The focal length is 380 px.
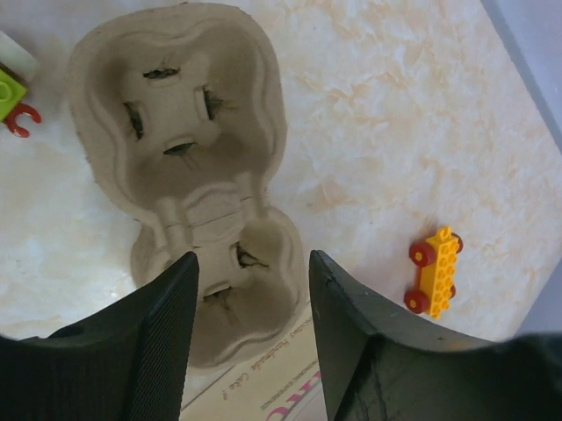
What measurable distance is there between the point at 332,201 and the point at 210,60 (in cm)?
19.0

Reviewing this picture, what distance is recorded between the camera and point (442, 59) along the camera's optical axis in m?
0.387

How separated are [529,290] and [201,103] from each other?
0.666m

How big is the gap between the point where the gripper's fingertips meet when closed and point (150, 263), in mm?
81

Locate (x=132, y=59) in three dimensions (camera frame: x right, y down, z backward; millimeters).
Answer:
(-75, -76, -184)

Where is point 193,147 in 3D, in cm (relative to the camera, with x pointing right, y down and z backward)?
(-5.4, -3.9, -23.2)

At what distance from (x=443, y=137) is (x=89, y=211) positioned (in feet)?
1.184

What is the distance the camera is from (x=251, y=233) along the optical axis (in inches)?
10.28

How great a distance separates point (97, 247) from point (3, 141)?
0.089 metres

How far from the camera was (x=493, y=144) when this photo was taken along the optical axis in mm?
476

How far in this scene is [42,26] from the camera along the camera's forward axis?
0.206 m

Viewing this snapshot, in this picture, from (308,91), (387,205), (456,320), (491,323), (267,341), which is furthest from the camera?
(491,323)

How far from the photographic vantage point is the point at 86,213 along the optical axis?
0.817ft

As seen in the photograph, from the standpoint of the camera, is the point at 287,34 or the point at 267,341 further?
the point at 287,34

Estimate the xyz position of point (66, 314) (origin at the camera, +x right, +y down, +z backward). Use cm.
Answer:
(-15.5, 7.5, -26.1)

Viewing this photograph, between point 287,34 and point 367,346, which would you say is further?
point 287,34

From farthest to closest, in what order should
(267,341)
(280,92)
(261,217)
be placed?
(267,341), (261,217), (280,92)

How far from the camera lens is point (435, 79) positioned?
1.278 feet

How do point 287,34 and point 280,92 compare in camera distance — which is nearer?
point 280,92

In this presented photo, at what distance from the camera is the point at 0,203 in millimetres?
220

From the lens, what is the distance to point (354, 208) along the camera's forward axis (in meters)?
0.383

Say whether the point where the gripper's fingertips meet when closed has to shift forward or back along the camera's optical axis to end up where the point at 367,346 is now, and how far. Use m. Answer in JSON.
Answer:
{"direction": "back", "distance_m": 0.077}

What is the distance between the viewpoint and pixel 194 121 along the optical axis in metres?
0.229

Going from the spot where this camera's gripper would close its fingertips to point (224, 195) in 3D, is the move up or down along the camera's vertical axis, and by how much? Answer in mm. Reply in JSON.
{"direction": "up", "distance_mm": 28}

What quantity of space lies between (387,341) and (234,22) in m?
0.168

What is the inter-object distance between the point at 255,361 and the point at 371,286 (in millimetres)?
157

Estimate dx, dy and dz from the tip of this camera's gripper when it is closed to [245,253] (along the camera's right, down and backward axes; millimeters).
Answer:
(-16, 12, -129)
